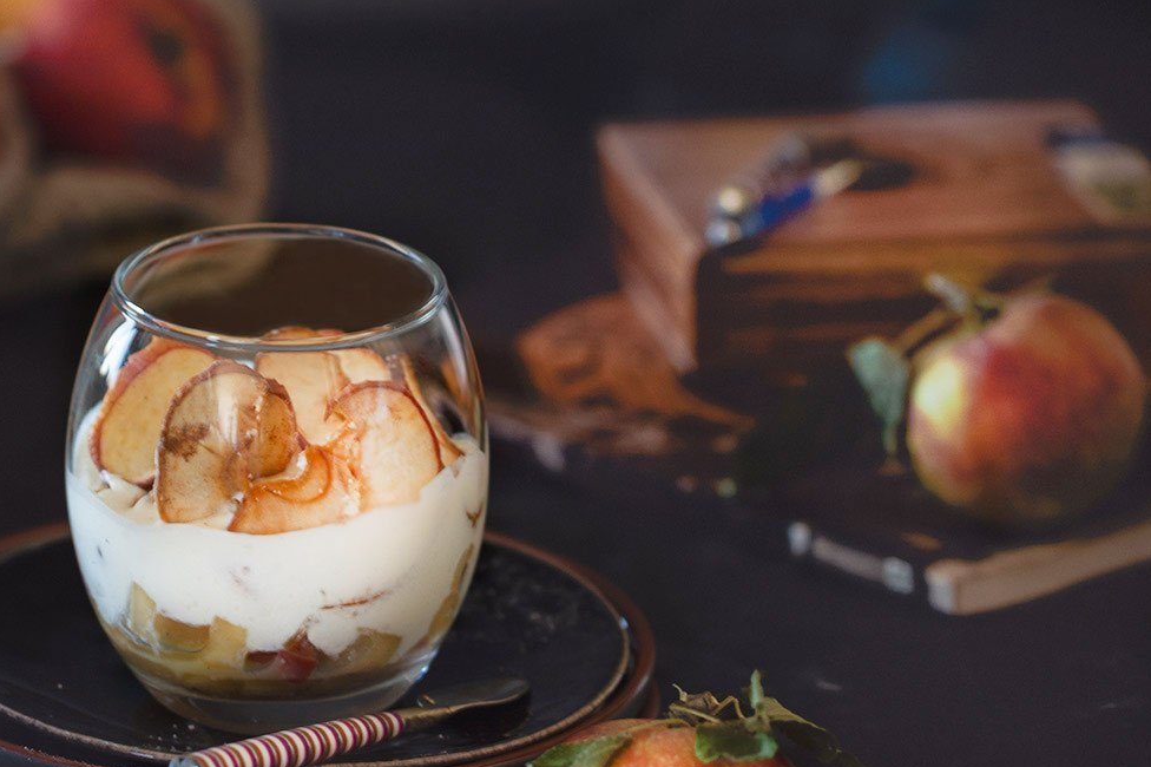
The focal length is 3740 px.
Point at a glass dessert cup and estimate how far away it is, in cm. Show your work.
Location: (278, 473)
Opposite edges: (274, 726), (283, 224)
Apparent size = √((283 − 274)² + (726 − 224)²) = 502 px
True size ≈ 11.3 cm
Distance from the camera = focal length × true size / apparent size = 3740 × 11.3 / 502 = 84.2 cm
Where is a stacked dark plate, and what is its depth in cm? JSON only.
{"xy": [109, 742], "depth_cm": 83.2}
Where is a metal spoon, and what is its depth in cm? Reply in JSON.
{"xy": [329, 740], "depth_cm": 82.1}
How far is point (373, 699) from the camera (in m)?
0.850
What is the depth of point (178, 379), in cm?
84.2
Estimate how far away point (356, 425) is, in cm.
83.6
